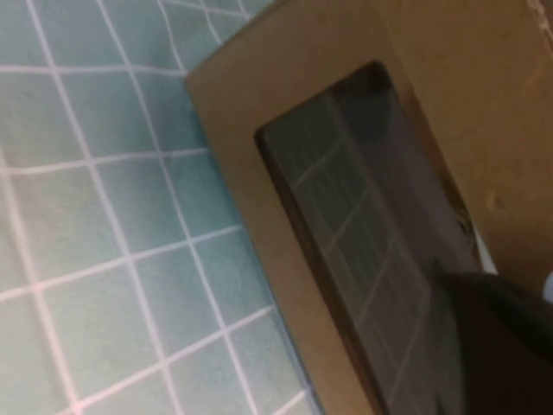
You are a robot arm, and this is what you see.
Given the point at [22, 147] and the point at [142, 54], return the one closer to the camera.
point at [22, 147]
Given the point at [35, 148] and the point at [289, 316], return the one closer to the camera.
point at [35, 148]
What depth does the camera see the point at [230, 95] at? (in millimetres) Just the number.
279
the depth at the point at [236, 277]? (in millimetres) Just the number.
296
does the point at [150, 133] sit further than 100 mm away from the lens
Yes
How distant is the point at [35, 148] from the point at [142, 54]? (in millimetres) Just the number.
96
Distance of the point at [236, 277] relative to the point at [22, 147]? (in millimetres) Just the number.
128
